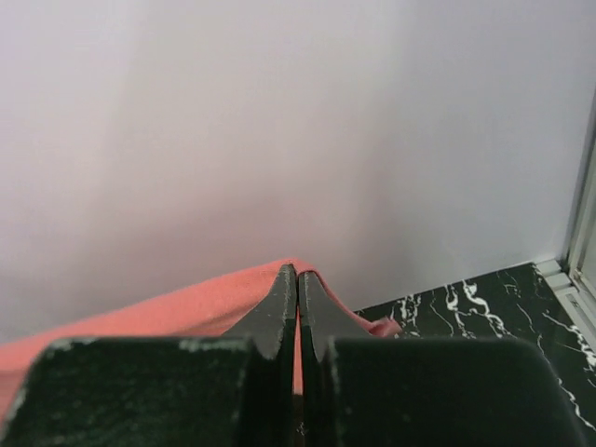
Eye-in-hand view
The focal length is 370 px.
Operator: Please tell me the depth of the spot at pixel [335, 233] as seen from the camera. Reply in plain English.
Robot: It's roughly 56.3cm from the lens.
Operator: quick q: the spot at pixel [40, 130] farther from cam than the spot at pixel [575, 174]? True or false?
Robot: false
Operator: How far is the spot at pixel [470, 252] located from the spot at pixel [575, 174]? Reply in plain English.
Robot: Around 19.2cm.
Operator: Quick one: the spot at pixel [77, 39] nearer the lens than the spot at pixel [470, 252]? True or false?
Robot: true
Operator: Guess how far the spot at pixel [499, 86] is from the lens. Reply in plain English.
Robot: The depth is 40.8cm.
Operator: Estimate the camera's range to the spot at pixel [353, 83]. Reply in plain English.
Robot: The depth is 39.3cm.
